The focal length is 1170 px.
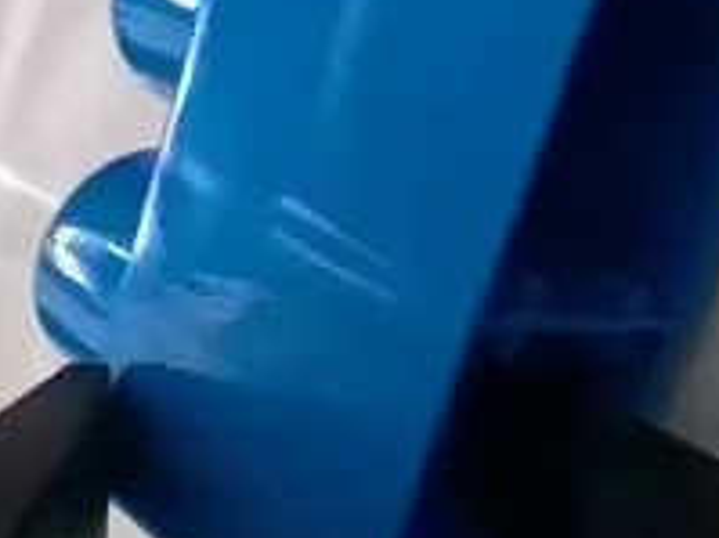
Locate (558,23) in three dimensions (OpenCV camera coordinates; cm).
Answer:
(1.2, -1.6, 7.7)

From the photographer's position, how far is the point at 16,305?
15.6 centimetres

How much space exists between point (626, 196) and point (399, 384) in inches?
1.14

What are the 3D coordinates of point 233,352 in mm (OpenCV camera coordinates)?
(-10, 6, 91)

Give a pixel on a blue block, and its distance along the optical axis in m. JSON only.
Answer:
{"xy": [435, 225], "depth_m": 0.082}

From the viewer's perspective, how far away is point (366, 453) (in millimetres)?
85

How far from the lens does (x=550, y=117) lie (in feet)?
0.256

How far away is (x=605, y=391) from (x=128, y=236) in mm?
43

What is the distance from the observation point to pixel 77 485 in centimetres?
8.7

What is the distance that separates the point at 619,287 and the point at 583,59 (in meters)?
0.027

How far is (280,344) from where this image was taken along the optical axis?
0.291ft

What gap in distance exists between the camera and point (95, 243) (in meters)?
0.105

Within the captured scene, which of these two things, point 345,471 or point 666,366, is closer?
point 345,471

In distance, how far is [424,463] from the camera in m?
0.083

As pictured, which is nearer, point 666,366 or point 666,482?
point 666,482

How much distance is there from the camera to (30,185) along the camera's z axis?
0.505 feet
